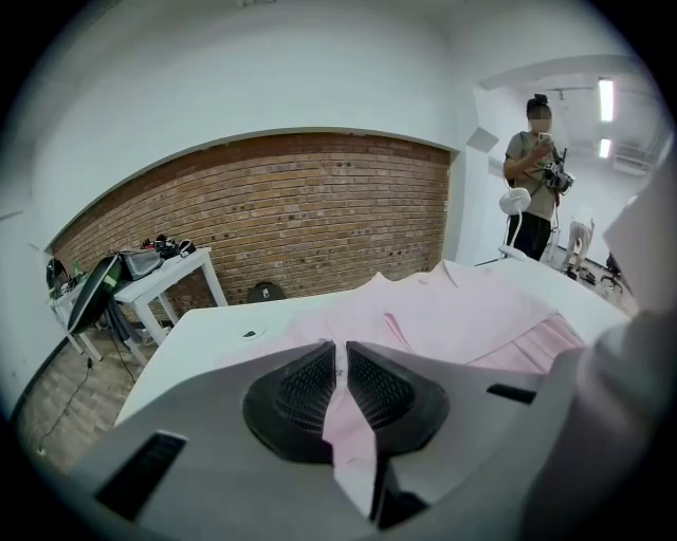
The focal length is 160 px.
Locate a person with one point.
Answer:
[538, 173]

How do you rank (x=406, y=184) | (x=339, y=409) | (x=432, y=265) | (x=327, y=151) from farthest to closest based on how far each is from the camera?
1. (x=432, y=265)
2. (x=406, y=184)
3. (x=327, y=151)
4. (x=339, y=409)

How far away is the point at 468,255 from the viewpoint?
1444 mm

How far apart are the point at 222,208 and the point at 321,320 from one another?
1.15 meters

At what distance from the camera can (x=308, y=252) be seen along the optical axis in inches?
48.01

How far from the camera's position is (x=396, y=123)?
881 mm

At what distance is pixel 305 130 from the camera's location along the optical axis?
0.82 meters

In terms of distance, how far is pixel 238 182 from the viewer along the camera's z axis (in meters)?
0.90

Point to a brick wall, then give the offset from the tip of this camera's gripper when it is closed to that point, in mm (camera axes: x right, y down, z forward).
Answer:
(295, 211), offset (-319, -441, 974)

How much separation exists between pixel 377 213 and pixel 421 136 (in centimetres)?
72.7

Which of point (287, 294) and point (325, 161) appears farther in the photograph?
point (287, 294)

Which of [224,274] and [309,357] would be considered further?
[224,274]

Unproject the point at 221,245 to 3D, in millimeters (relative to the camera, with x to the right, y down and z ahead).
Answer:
(-869, -151, 1021)

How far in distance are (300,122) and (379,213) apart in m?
0.87

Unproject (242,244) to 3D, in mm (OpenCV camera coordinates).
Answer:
(-709, -158, 1065)

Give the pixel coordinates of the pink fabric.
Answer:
(349, 423)

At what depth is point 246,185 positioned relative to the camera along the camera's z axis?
927 millimetres

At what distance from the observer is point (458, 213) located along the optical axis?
1291 millimetres

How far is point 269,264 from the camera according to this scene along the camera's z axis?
1.17m

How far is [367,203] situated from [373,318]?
112.5cm
